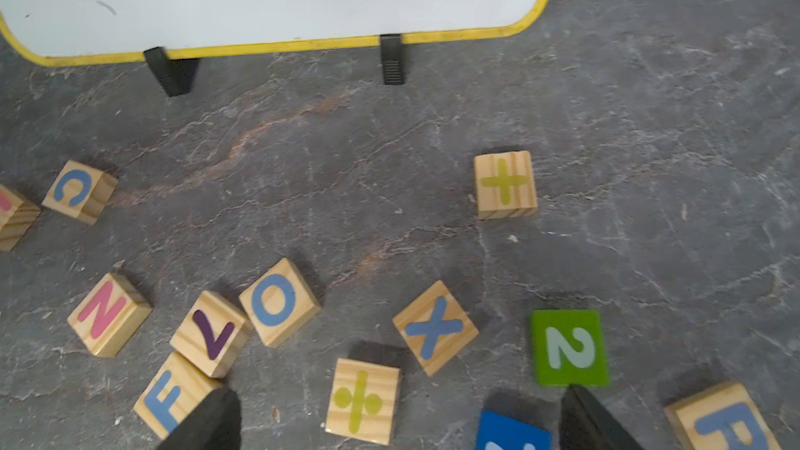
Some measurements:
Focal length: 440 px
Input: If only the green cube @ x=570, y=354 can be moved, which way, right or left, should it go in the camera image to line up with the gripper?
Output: left
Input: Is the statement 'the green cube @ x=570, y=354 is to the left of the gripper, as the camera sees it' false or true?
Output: false
